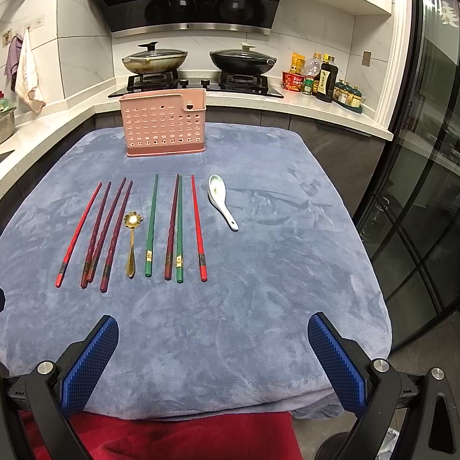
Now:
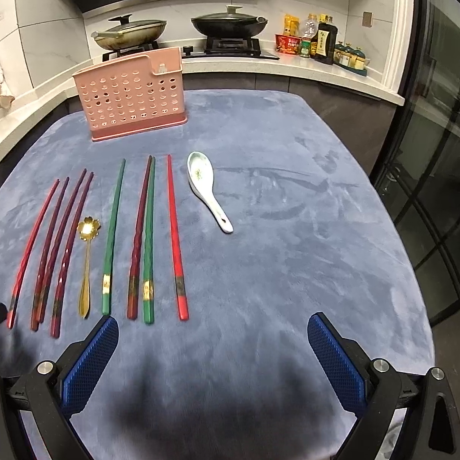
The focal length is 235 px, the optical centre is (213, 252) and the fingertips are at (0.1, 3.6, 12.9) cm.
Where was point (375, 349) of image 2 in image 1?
[336, 312]
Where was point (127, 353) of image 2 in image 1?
[162, 301]
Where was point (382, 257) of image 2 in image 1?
[344, 254]
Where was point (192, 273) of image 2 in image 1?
[210, 254]
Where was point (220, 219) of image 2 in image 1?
[230, 221]
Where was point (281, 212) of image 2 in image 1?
[272, 220]
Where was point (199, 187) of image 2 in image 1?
[216, 200]
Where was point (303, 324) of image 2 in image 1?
[284, 289]
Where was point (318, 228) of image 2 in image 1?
[297, 232]
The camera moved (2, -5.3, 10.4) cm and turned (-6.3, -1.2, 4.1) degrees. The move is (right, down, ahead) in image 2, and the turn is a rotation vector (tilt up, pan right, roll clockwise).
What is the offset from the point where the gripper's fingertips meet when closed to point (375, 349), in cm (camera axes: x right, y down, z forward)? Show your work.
Match in image 1: (336, 312)
Lens distortion: too large to triangulate
Estimated depth ≈ 16.2 cm
Right of the camera ≈ 14.6 cm
Down from the camera ≈ 8.8 cm
From the fingertips = (right, down, depth) − fingertips = (14.6, 8.8, 16.2) − (0.1, 3.6, 12.9) = (14.5, 5.2, 3.3) cm
Between the fingers? no
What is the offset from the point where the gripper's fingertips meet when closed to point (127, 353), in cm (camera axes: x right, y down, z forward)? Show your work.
Match in image 1: (162, 301)
Lens distortion: too large to triangulate
Estimated depth ≈ 17.3 cm
Right of the camera ≈ -7.2 cm
Down from the camera ≈ 8.4 cm
From the fingertips = (right, down, depth) − fingertips = (-7.2, 8.4, 17.3) − (0.1, 3.6, 12.9) = (-7.3, 4.8, 4.4) cm
Between the fingers? no
